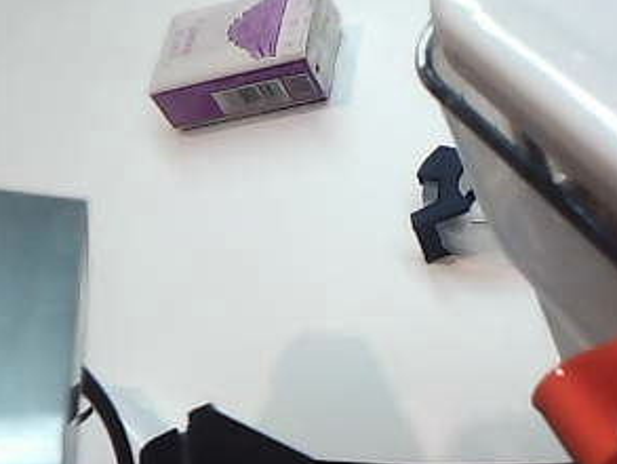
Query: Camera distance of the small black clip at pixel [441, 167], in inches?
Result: Its depth is about 12.9in.
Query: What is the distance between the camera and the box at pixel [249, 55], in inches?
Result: Estimated at 15.5in.
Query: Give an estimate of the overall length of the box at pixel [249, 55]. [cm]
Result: Around 8.4cm long.
